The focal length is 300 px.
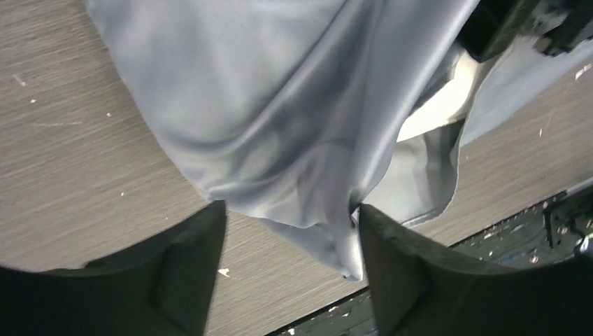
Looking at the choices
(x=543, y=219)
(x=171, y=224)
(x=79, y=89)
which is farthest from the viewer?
(x=543, y=219)

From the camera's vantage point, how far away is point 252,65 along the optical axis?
196 mm

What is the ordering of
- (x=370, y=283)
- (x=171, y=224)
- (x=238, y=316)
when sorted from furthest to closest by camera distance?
(x=238, y=316)
(x=171, y=224)
(x=370, y=283)

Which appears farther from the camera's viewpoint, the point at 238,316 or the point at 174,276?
the point at 238,316

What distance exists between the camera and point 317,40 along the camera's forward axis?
19.9cm

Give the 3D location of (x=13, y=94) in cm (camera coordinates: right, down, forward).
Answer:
(-22.8, -6.1, 24.1)

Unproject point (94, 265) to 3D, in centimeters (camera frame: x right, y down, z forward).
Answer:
(-4.8, 2.3, 7.2)

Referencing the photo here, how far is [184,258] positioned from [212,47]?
0.141 metres

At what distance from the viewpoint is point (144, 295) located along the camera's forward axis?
0.224ft

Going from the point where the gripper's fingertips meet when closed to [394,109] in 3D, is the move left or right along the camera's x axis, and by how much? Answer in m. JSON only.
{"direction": "right", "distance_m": 0.047}

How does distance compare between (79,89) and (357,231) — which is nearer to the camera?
(357,231)

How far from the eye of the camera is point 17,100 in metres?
0.243

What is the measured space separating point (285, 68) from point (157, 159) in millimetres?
156

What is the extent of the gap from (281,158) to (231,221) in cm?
12.0

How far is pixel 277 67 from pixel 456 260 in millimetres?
163

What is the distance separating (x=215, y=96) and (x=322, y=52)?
0.077m

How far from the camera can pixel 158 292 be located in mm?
75

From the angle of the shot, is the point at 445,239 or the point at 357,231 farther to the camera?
the point at 445,239

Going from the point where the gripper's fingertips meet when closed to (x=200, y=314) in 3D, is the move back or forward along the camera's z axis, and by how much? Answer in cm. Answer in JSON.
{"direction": "back", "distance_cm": 4.1}

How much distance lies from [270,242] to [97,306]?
279 mm

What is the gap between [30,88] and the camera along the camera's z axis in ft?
0.797

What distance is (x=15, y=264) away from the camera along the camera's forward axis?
0.271m

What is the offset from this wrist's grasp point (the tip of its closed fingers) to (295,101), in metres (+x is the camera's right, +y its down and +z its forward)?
(0.002, -0.065, 0.059)

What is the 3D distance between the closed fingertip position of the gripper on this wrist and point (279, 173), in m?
0.078

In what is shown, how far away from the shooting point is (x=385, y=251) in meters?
0.103

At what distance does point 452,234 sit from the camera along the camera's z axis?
0.386 metres

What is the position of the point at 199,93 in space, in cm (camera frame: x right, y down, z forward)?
(-6.4, -5.1, 19.9)
